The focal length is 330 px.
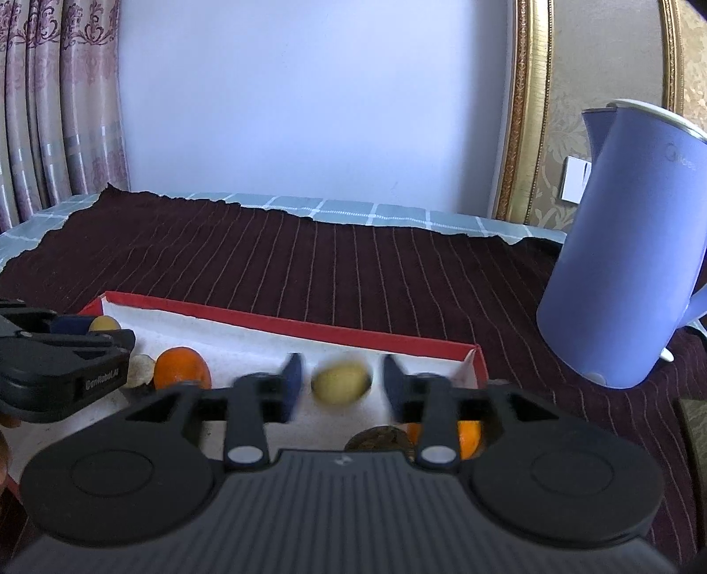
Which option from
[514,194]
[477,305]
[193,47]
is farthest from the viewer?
[193,47]

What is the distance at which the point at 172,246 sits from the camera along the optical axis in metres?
0.390

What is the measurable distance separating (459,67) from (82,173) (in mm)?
1191

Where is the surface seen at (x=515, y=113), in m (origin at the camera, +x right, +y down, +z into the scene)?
(0.314, -0.307, 0.484)

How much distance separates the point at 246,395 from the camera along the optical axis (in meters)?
0.081

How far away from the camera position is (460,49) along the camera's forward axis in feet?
1.770

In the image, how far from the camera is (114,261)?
0.354 meters

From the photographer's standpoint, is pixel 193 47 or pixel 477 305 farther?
pixel 193 47

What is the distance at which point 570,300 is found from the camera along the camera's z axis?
23.3cm

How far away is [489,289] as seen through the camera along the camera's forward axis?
330 mm

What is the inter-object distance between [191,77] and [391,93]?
22.91 inches

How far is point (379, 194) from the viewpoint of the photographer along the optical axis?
775 millimetres

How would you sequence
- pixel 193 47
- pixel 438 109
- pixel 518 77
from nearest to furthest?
1. pixel 518 77
2. pixel 438 109
3. pixel 193 47

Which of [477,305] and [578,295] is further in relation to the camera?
[477,305]

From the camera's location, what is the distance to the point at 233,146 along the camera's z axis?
0.820 meters

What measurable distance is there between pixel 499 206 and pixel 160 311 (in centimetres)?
59.8

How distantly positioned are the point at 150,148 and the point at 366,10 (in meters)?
0.798

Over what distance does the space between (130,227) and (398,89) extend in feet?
1.979

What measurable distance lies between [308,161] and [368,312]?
60.4cm

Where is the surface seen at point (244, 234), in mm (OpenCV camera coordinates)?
(-132, -62, 420)

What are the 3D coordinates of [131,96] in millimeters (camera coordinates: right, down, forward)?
(-727, -633, 821)

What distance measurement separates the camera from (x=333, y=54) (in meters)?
0.626

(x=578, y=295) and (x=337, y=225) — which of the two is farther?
(x=337, y=225)
